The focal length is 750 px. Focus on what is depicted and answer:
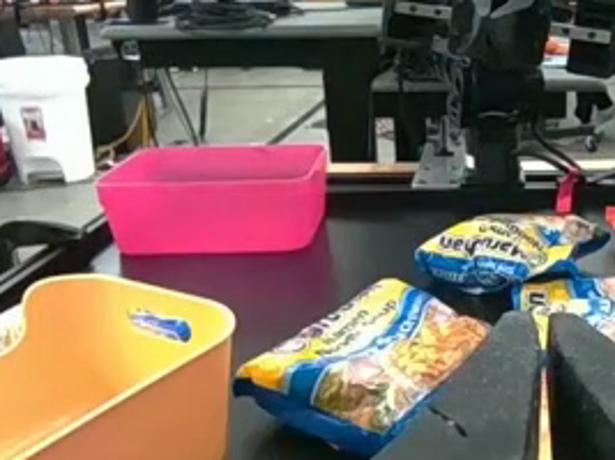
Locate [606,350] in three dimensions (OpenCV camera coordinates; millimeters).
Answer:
(36, 15, 84)

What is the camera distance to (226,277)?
25.06 inches

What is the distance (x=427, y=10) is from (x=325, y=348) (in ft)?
0.97

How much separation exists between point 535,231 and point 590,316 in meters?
0.13

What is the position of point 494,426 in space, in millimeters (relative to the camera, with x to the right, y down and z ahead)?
(17, 18, 68)

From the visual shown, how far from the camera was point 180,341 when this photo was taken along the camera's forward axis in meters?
0.41

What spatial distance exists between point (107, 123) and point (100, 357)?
3.91 metres

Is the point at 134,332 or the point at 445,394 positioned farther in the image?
the point at 134,332

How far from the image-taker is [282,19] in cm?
124.7

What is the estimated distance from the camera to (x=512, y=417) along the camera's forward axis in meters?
0.07

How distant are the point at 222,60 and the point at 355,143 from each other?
0.797 feet

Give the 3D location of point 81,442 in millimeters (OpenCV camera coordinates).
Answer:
(-82, 80, 305)

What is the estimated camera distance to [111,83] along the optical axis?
4150 mm

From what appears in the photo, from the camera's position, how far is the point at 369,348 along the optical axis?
1.356ft

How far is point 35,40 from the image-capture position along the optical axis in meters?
4.86

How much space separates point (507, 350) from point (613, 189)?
689mm

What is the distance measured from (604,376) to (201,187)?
595mm

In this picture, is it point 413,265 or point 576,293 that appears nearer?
point 576,293

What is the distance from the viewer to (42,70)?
3883 mm

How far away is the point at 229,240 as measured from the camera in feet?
2.23

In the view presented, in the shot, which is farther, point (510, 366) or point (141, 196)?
point (141, 196)

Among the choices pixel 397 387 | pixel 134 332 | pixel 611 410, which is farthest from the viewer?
pixel 134 332

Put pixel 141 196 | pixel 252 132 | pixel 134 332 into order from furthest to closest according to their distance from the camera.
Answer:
pixel 252 132, pixel 141 196, pixel 134 332
